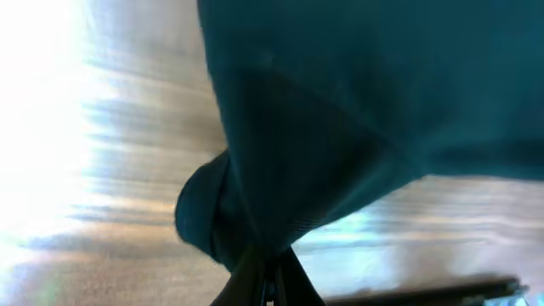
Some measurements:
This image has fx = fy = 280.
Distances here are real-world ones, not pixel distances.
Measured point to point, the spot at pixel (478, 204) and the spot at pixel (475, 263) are five inches apart.
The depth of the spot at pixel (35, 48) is five inches.
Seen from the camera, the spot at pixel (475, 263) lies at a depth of fifteen inches.
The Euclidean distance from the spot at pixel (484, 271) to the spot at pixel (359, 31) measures sixteen inches.
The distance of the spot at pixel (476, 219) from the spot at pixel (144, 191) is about fourteen inches.
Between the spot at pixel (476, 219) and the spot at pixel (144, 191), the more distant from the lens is the spot at pixel (476, 219).
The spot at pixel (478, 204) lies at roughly twelve inches from the camera.
